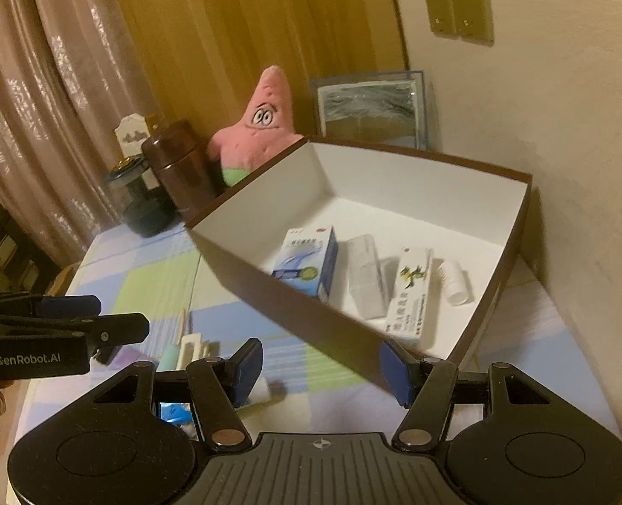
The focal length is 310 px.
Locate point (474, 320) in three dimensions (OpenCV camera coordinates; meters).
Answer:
(0.112, 0.046, 0.195)

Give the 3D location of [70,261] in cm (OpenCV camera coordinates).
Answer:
(-169.4, 3.8, 177.6)

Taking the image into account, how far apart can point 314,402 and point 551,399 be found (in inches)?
10.54

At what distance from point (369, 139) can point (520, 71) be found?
1.114 feet

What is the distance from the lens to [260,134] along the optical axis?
0.518 metres

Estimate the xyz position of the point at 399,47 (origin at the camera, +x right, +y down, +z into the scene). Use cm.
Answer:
(17.1, -41.1, 52.3)

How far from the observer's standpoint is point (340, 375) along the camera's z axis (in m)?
0.309

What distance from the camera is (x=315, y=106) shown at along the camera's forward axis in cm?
57.4

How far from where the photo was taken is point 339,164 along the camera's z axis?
48.1 cm

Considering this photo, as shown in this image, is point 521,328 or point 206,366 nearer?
point 206,366

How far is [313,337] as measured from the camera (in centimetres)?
31.0

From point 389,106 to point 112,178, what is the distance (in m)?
0.554

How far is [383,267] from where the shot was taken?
39.7 centimetres

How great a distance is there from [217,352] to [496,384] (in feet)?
1.163

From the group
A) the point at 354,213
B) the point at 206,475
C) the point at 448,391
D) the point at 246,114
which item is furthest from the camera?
the point at 246,114

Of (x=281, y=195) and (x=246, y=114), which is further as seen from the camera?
(x=246, y=114)

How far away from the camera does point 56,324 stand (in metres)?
0.118

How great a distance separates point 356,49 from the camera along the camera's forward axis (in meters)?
0.524

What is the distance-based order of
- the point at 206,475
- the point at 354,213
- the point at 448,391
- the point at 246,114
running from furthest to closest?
the point at 246,114, the point at 354,213, the point at 448,391, the point at 206,475

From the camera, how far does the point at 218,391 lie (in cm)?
7.4

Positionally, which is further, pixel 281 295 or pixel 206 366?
pixel 281 295

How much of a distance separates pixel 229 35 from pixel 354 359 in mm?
577

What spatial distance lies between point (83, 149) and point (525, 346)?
185.7 centimetres
